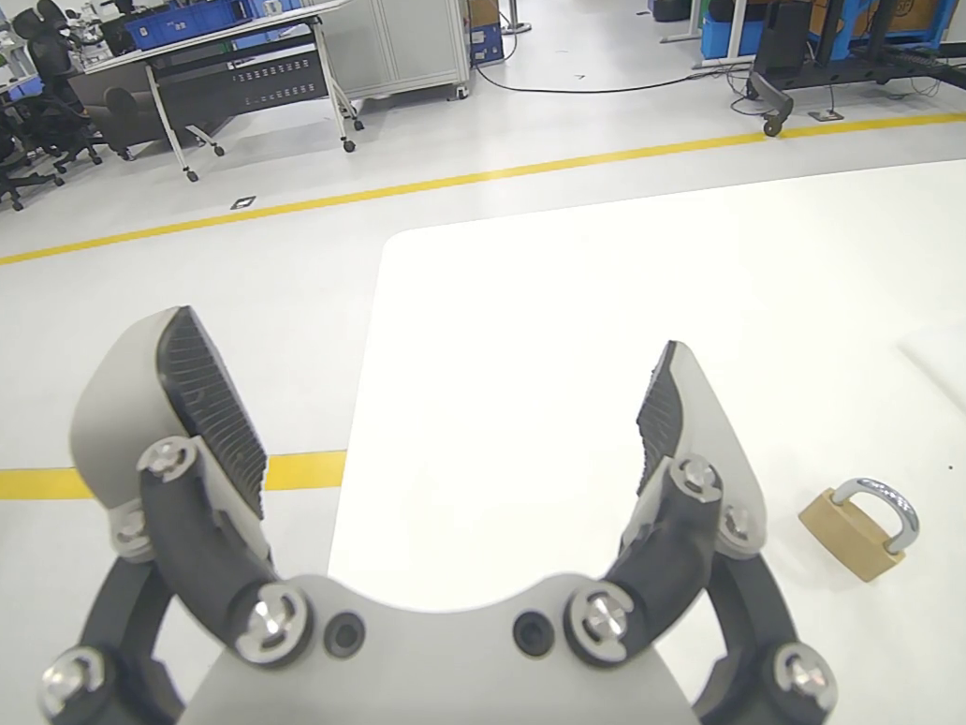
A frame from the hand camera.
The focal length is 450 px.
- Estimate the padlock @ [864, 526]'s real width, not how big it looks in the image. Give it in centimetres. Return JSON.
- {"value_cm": 4.5}
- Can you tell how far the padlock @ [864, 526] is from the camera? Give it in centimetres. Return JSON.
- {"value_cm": 21.8}
